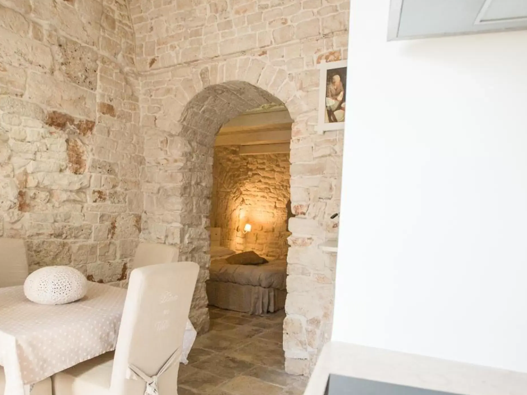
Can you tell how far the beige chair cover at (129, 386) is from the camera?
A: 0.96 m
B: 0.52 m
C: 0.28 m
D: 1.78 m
D
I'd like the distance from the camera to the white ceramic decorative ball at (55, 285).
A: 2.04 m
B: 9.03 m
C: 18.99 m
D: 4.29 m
A
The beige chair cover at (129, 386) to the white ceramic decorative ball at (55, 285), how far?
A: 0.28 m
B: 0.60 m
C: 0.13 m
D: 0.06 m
B
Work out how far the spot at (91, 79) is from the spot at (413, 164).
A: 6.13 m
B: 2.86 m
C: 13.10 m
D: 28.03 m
B
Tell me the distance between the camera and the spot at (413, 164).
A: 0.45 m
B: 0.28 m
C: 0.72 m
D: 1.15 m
D
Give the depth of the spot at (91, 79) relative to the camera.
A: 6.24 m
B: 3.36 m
B
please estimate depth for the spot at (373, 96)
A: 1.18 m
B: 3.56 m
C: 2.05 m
A
